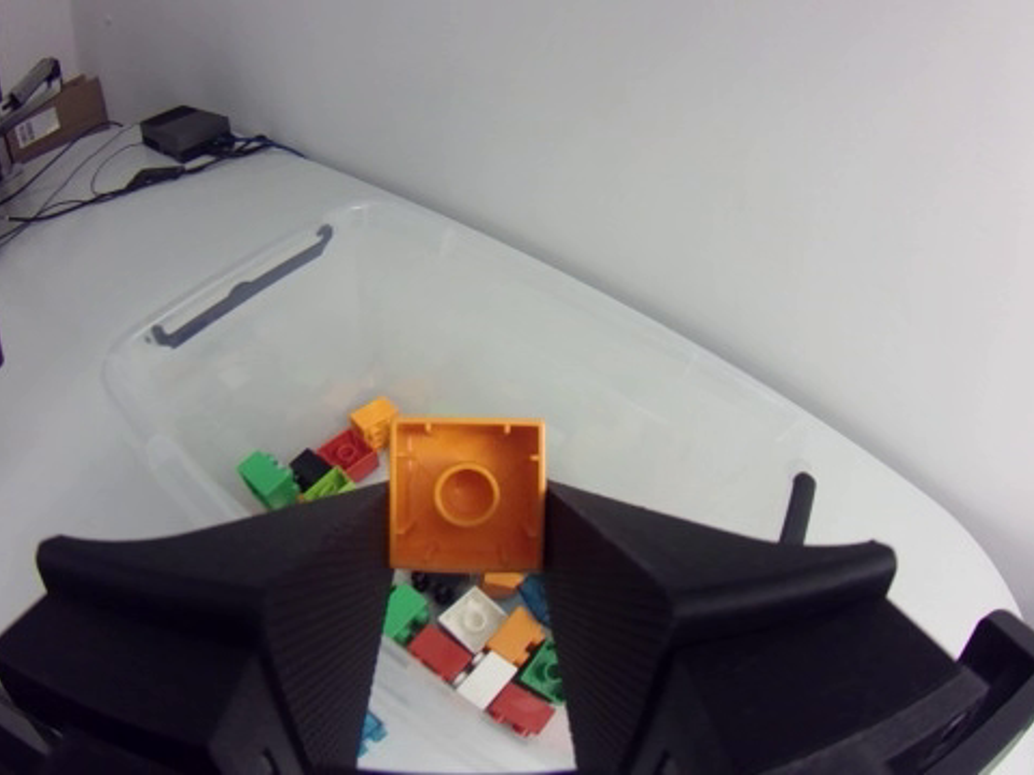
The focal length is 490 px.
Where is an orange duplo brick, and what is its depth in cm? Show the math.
Position in the image: (466, 491)
Opposite edges: (467, 418), (467, 571)
Apparent size = 571 - 418 = 153 px
True size: about 3.1 cm
Distance = focal length * true size / apparent size = 490 * 3.1 / 153 = 9.9 cm
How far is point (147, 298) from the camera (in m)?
0.471
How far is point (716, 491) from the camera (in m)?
0.227
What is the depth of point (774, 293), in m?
0.414
